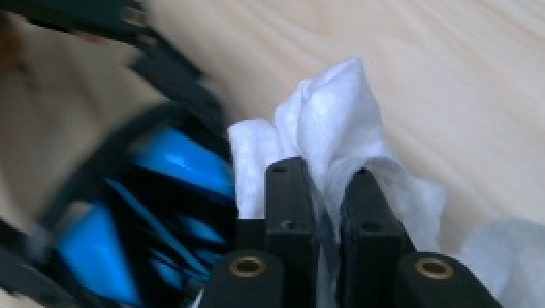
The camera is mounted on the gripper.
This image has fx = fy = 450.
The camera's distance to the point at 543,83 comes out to 15.5 cm.
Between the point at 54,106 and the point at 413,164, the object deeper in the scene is the point at 54,106.
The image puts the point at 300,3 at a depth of 19.6 cm.
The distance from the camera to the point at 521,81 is 15.7 cm.
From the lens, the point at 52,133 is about 19.2 cm away.
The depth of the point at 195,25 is 20.4 cm.
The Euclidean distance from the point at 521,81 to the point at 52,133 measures 18.6 cm.
